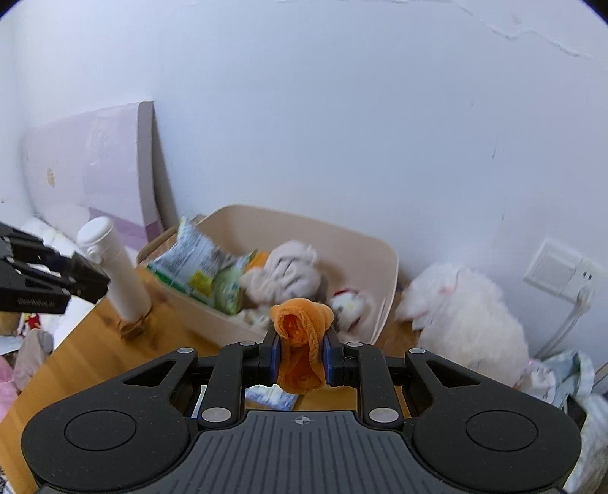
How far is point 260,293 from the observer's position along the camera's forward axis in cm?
33.3

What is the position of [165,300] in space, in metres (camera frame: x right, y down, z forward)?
(-0.234, 0.064, 0.441)

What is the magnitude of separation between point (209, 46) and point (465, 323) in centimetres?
56.4

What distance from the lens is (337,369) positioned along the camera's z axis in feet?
0.294

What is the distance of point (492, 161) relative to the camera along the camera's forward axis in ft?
0.960

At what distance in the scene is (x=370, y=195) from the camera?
1.360ft

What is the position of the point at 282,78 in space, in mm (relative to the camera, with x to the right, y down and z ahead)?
(-28, -276, 356)

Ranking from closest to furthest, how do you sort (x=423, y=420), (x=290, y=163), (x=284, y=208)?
(x=423, y=420), (x=290, y=163), (x=284, y=208)

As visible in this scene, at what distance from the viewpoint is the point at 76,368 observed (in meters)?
0.325

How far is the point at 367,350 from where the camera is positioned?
91 millimetres

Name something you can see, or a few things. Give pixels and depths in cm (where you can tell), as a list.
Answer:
- white plush toy (467, 315): 27.6 cm
- orange cloth (301, 342): 11.6 cm
- white bottle (113, 270): 33.1 cm
- lilac board (94, 163): 58.7 cm
- bin (386, 289)

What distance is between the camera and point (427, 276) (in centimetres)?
38.9

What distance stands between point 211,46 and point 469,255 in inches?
21.78

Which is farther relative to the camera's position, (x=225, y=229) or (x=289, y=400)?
(x=225, y=229)

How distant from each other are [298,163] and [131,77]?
47.2 cm

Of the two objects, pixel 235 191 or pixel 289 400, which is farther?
pixel 235 191

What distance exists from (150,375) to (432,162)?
1.280ft

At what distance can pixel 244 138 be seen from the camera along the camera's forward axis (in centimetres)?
45.2
